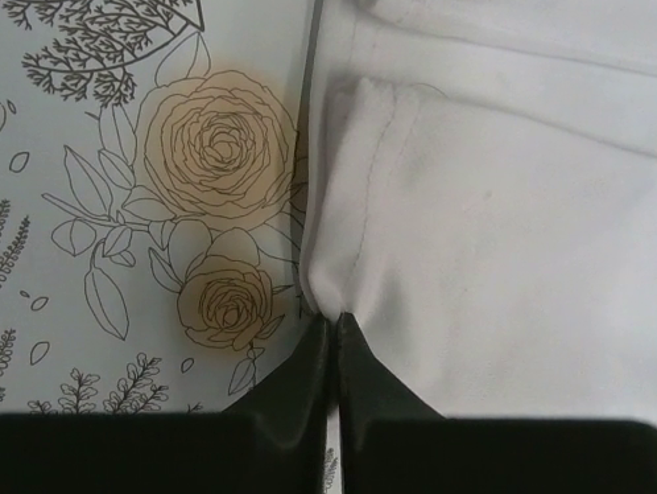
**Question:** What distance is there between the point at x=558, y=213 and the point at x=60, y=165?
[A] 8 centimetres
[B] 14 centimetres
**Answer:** [B] 14 centimetres

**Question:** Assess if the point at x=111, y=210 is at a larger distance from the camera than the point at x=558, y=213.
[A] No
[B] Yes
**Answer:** [A] No

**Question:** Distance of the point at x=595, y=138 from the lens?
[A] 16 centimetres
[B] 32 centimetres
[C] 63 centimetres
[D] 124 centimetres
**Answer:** [A] 16 centimetres

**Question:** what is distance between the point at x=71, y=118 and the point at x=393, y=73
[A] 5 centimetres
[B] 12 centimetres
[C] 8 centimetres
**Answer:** [C] 8 centimetres

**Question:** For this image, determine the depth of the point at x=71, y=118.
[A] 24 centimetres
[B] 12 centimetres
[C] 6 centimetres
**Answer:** [B] 12 centimetres

